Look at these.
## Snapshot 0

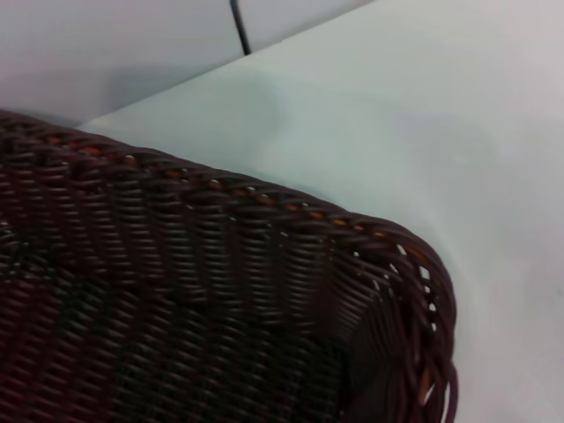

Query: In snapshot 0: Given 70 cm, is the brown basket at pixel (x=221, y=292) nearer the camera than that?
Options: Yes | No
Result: Yes
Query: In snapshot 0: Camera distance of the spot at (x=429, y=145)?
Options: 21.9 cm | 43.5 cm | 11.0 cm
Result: 43.5 cm
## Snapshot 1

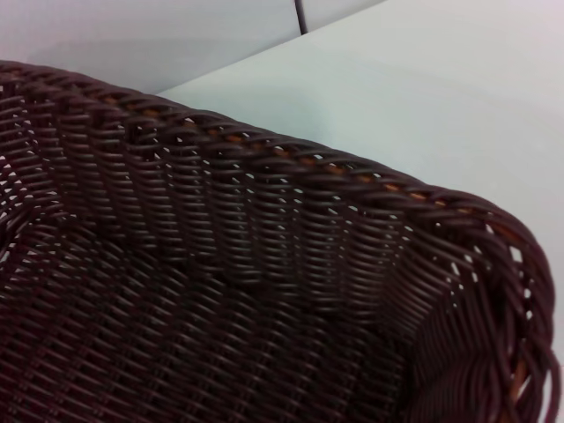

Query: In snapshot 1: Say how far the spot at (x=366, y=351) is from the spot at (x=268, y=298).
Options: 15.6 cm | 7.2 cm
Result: 7.2 cm
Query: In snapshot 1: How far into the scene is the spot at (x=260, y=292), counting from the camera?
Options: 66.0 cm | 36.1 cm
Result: 36.1 cm
